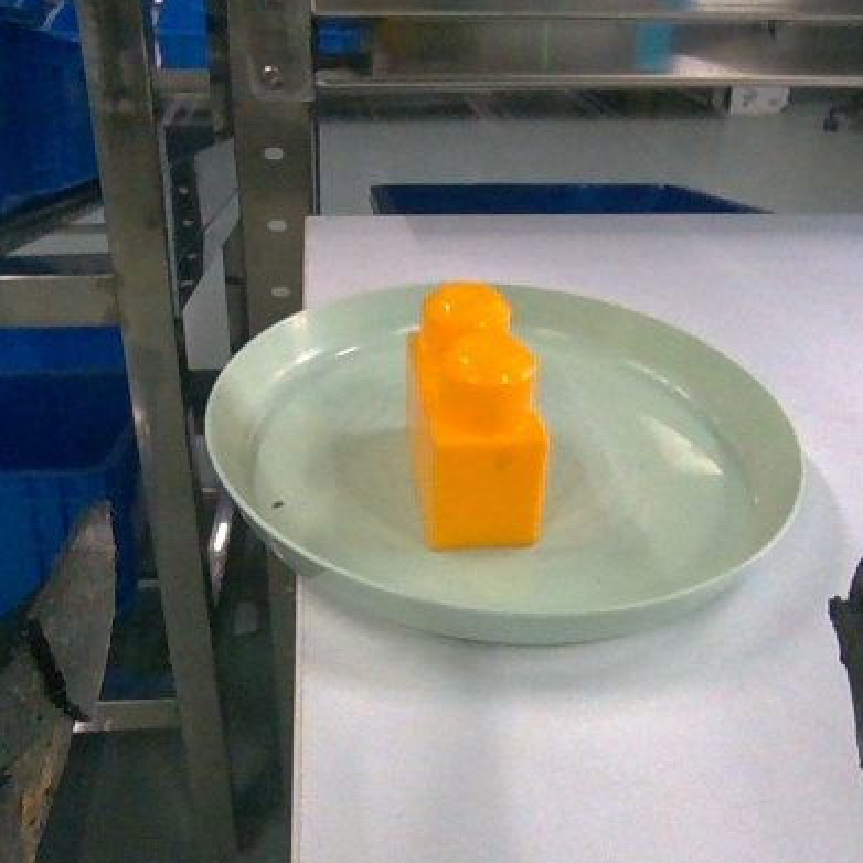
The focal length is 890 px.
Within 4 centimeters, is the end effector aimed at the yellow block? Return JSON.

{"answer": false}

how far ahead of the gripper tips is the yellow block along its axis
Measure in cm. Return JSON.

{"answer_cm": 13.9}

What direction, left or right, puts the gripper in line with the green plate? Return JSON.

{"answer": "right"}

